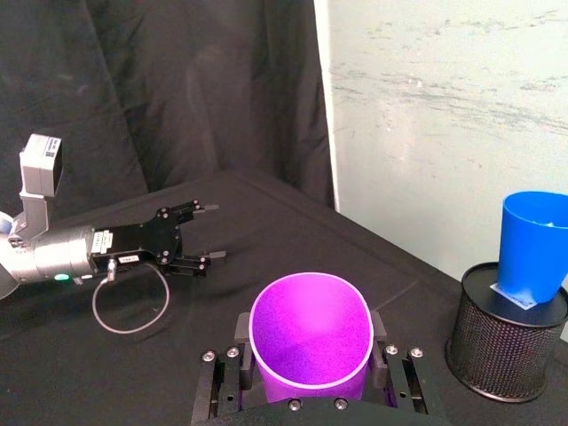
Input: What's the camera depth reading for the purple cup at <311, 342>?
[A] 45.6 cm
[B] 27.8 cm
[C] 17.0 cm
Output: [C] 17.0 cm
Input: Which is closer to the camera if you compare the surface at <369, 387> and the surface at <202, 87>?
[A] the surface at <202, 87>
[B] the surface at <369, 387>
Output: [B] the surface at <369, 387>
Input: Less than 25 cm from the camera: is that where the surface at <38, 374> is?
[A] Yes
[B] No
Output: [B] No
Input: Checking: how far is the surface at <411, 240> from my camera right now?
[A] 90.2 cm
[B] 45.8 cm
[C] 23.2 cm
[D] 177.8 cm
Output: [A] 90.2 cm
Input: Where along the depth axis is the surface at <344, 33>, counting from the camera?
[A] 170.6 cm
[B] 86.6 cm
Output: [B] 86.6 cm
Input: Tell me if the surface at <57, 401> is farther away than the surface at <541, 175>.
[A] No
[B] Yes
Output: [A] No
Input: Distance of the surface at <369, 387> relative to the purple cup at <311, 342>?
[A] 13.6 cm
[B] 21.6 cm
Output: [B] 21.6 cm
